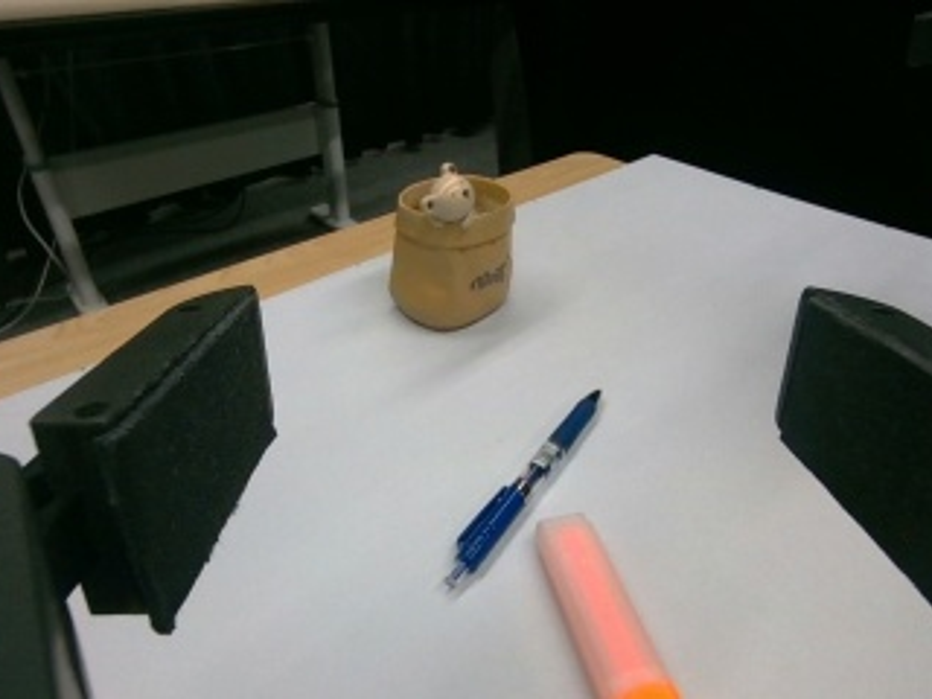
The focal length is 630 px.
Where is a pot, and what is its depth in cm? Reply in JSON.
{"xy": [452, 251], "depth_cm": 39.0}
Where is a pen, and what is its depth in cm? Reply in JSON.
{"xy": [528, 487], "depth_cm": 30.2}
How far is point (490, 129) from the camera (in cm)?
286.8
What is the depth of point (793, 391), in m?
0.100
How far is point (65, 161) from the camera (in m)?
1.512
